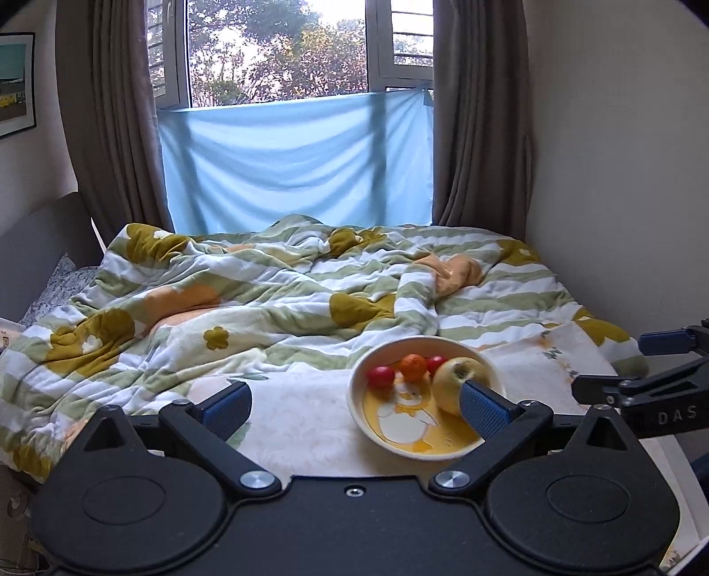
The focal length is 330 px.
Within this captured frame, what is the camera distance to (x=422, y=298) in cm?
84.4

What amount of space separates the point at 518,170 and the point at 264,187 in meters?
1.166

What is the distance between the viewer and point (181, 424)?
0.081 metres

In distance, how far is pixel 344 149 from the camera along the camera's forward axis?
138.3cm

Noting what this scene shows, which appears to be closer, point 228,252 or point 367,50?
point 228,252

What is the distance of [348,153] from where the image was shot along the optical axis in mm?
1400

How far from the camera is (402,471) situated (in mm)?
322

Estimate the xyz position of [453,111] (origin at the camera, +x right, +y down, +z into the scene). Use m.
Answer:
(0.408, -0.825, 1.156)

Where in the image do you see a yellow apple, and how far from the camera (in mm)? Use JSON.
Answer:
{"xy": [452, 377], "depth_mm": 357}

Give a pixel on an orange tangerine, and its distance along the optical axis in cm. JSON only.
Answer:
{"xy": [413, 367], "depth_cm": 41.1}

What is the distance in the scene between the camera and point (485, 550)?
0.042m

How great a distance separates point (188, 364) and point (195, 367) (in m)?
0.018

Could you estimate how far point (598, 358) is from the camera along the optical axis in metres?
0.422

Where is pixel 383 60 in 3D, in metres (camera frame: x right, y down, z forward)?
(0.129, -1.109, 1.163)

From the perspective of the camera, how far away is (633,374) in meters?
0.528

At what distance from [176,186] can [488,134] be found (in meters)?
1.464

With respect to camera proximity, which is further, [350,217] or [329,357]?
[350,217]

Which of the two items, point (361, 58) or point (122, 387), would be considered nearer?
point (122, 387)

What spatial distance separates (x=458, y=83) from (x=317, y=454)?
138.5cm
